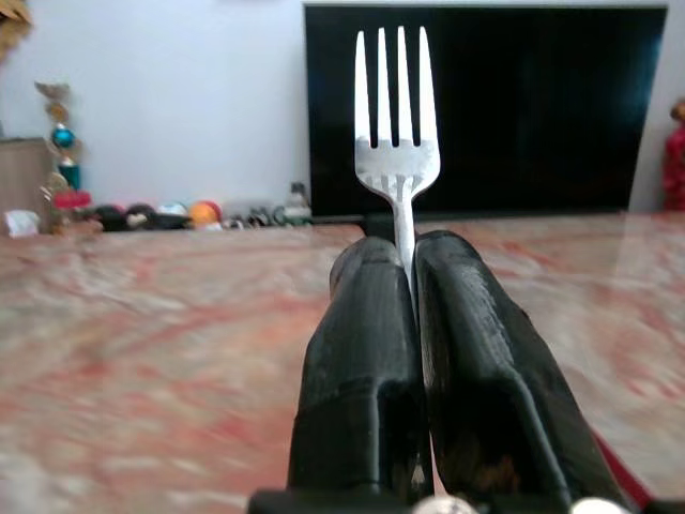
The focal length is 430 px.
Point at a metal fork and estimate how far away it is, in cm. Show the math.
Pixel: (398, 171)
Opposite edges: (355, 162), (438, 159)
Size in the image = sqrt((438 - 355)^2 + (162 - 159)^2) = 83 px
Real size: about 2.2 cm
Distance from the camera = focal length * real size / size in the image = 430 * 2.2 / 83 = 11.4 cm
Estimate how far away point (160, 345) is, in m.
0.462
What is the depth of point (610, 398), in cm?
35.7
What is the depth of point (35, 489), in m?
0.287
